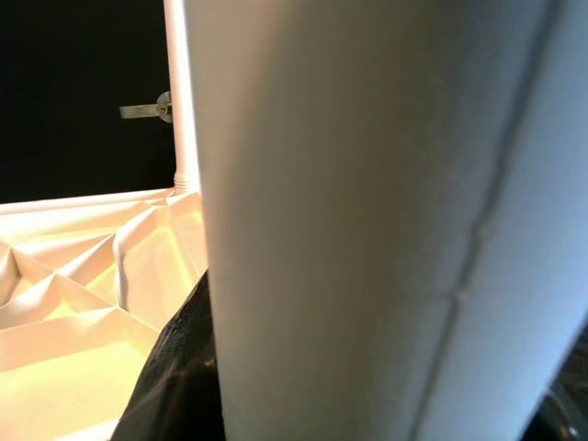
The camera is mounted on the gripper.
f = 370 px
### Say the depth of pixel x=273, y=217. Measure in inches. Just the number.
2.2

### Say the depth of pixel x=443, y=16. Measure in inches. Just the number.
1.6

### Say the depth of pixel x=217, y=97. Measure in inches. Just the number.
2.2

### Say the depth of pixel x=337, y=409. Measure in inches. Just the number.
2.5

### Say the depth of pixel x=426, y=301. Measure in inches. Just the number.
2.2

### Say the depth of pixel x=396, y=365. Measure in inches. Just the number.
2.4

